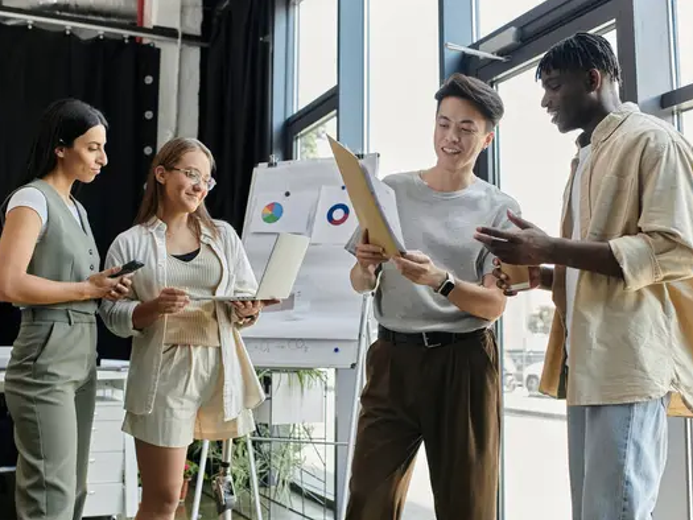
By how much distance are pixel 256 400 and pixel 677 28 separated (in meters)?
1.52

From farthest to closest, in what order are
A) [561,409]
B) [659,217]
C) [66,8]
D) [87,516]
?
1. [66,8]
2. [87,516]
3. [561,409]
4. [659,217]

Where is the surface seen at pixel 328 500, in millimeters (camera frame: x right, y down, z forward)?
(-92, 1206, 3672)

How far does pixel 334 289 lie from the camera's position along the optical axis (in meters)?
2.66

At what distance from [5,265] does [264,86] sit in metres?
2.91

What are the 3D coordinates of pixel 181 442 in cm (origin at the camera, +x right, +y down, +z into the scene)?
(-39, 43, 172)

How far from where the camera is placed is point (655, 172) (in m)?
1.15

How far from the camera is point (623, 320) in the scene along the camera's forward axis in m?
1.16

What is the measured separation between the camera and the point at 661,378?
1.14m

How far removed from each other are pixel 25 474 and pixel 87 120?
82cm

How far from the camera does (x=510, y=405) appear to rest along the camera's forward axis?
2556mm

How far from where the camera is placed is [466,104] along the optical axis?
163 centimetres

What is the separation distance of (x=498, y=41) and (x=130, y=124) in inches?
125

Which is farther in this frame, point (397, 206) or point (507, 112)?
point (507, 112)

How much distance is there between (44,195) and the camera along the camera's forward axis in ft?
5.44

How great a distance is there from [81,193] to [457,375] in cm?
380

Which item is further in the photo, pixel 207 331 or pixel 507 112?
pixel 507 112

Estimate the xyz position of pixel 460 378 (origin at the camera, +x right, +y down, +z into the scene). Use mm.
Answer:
(238, 248, 1537)

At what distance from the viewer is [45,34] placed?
4.84 metres

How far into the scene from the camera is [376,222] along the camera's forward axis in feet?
4.76

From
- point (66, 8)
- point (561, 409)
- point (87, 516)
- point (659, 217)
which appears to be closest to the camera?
point (659, 217)

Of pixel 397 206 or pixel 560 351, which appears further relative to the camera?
pixel 397 206

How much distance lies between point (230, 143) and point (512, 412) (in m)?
2.73
